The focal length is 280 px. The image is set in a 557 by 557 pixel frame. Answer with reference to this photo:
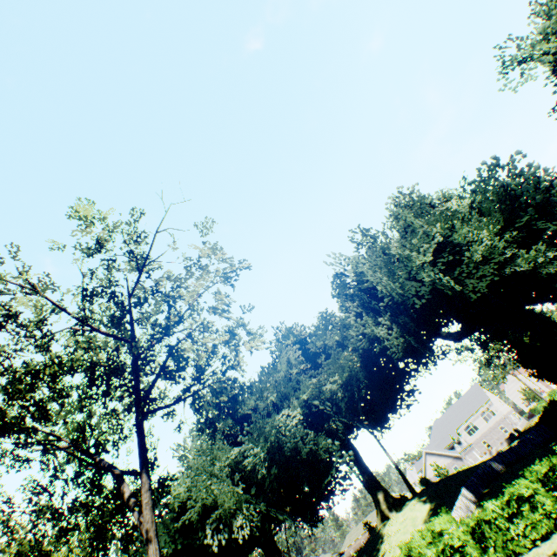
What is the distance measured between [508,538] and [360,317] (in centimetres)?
1863

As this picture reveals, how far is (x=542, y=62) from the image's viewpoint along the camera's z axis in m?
22.0

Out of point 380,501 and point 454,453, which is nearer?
point 380,501

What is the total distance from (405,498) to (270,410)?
2235 centimetres

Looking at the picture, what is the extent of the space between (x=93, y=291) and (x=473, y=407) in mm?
78988

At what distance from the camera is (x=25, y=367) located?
11203 mm

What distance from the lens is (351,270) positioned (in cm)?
3169

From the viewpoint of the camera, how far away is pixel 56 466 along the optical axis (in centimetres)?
1666

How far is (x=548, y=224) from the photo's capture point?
21266 mm

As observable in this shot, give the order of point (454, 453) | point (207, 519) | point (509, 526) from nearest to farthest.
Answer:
point (509, 526), point (207, 519), point (454, 453)

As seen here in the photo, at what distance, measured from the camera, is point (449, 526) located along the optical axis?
20016 mm

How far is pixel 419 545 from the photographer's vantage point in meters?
21.0

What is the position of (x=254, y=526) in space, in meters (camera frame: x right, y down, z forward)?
(-2.43, 25.19, 28.23)

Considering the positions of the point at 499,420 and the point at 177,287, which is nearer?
the point at 177,287

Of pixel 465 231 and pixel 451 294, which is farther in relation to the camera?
pixel 465 231

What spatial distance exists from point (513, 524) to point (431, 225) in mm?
17767

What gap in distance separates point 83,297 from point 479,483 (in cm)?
3672

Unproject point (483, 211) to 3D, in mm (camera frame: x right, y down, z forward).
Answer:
(17754, -5767, 24125)

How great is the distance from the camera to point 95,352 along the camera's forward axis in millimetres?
14617

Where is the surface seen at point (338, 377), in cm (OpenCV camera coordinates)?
(797, 1302, 3672)

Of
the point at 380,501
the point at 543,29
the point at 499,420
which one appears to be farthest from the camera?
the point at 499,420

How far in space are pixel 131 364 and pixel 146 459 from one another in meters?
4.52

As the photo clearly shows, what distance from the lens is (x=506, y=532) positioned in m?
13.2
